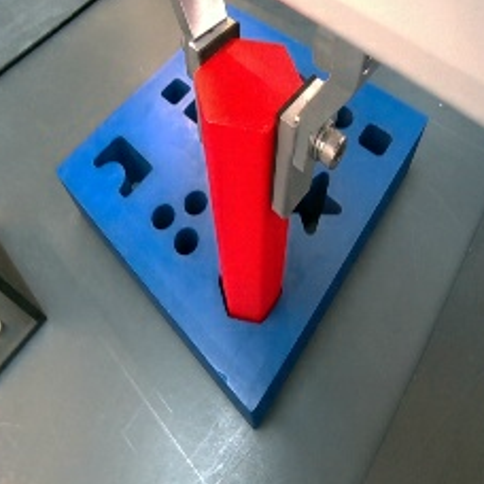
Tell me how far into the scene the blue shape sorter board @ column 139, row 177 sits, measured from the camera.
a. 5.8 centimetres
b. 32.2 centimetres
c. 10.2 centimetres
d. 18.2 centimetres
b. 32.2 centimetres
